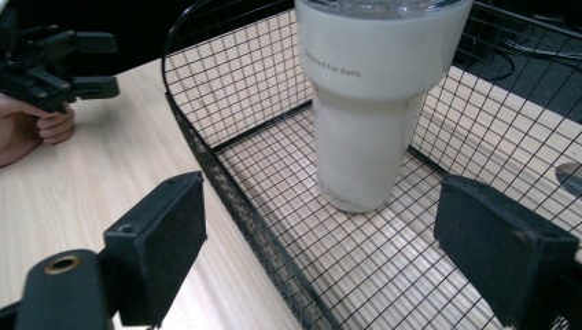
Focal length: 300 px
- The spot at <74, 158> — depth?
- Its depth is about 38 cm.
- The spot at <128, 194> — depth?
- Its depth is about 33 cm.
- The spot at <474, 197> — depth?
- Its depth is about 8 cm.
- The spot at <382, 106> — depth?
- Its depth is about 18 cm.
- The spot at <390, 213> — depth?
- Its depth is about 29 cm.
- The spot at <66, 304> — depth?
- Its depth is about 5 cm.
